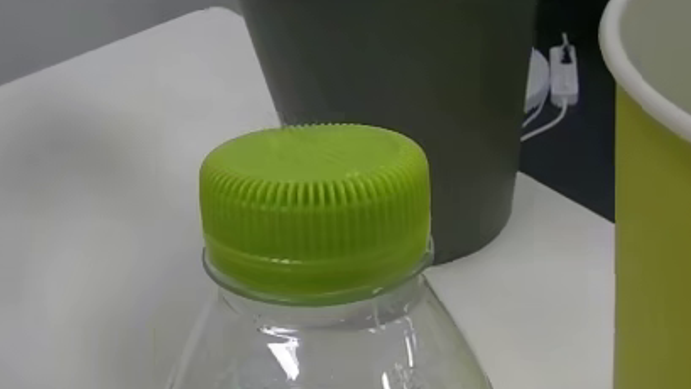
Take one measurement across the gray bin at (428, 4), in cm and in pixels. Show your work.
Actual span ≈ 17.2 cm
Edges: (247, 24), (527, 67)
Span in pixels = sqrt((527 - 247)^2 + (67 - 24)^2) = 283 px
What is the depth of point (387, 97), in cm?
37.3
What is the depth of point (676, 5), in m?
0.26
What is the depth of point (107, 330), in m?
0.48
